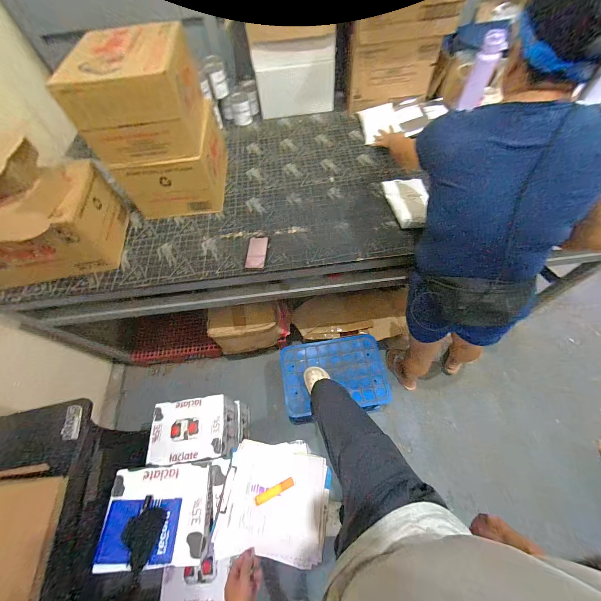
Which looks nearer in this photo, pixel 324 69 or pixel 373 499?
pixel 373 499

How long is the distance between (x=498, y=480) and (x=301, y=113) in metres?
2.072

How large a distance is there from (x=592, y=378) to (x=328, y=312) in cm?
162.5

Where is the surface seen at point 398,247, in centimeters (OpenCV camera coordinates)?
(33.9, -18.1, 88.7)

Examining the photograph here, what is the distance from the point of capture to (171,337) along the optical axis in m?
1.713

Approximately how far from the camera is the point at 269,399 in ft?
4.898

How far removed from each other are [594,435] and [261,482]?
180.0 cm

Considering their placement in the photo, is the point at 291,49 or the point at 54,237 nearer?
the point at 54,237

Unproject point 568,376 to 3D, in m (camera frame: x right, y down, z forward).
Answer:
(1.501, 0.428, 1.439)

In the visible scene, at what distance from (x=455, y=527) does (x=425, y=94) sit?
5.419 ft

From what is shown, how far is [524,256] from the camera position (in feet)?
2.091

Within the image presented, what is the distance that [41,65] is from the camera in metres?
1.268

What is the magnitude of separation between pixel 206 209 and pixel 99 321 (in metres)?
0.853

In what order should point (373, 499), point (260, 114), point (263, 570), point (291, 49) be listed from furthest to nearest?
point (260, 114), point (291, 49), point (263, 570), point (373, 499)

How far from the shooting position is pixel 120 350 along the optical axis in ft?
4.844

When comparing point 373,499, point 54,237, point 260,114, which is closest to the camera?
point 373,499

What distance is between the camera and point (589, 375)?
1.526m

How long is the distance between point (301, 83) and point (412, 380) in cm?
163.6

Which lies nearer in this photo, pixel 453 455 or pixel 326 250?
pixel 326 250

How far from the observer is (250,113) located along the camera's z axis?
131.6 cm

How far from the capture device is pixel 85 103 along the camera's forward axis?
0.692 metres

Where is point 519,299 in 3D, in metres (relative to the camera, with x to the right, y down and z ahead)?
(0.577, -0.003, 0.678)

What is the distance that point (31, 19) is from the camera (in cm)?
115.7
